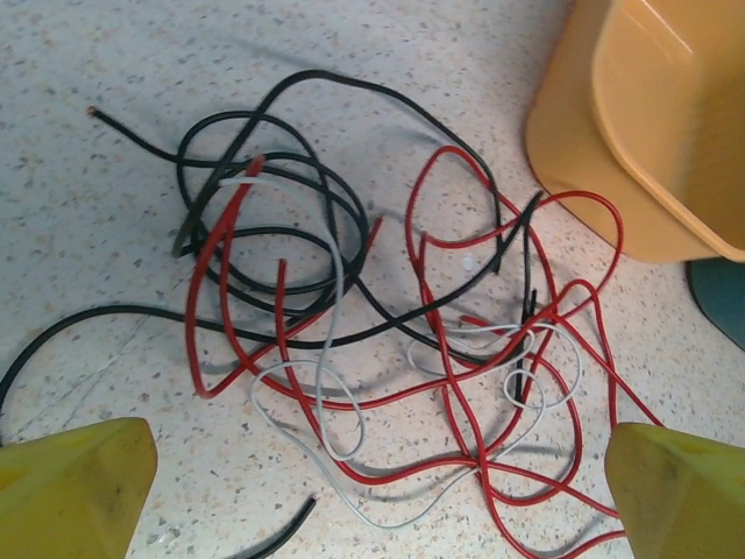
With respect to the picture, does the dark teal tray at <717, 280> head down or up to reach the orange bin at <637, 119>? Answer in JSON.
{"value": "up"}
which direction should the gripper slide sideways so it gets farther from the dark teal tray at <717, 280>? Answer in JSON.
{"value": "left"}
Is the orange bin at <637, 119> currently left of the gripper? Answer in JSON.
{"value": false}
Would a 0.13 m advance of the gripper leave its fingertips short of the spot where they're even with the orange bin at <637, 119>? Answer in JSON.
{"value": true}
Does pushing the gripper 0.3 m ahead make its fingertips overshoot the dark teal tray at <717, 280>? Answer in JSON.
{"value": true}
